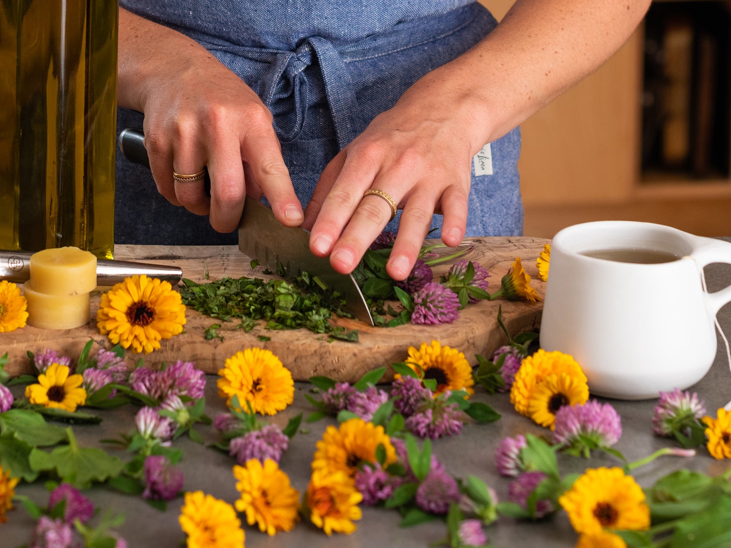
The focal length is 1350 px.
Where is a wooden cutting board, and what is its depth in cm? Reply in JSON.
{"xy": [301, 342], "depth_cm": 75.4}
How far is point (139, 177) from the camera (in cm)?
104.0
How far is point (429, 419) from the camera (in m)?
0.68
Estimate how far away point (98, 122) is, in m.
0.86
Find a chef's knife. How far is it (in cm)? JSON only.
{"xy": [272, 239], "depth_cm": 87.1}
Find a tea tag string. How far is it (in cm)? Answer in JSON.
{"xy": [729, 354], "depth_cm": 74.5}
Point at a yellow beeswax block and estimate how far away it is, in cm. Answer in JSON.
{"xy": [63, 272], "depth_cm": 75.8}
